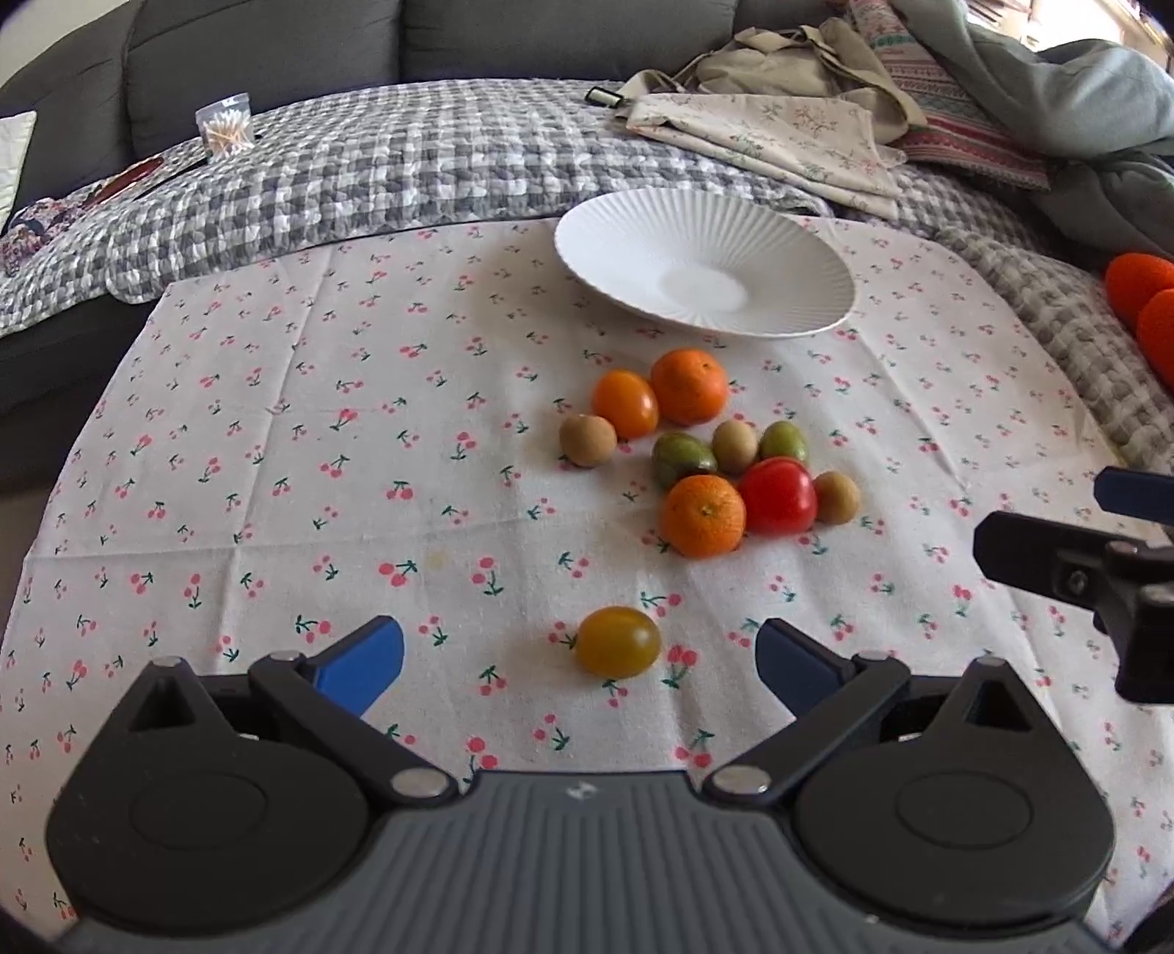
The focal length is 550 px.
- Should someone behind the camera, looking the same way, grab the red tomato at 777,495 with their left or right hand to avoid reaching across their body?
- Right.
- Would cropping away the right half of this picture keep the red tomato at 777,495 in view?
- No.
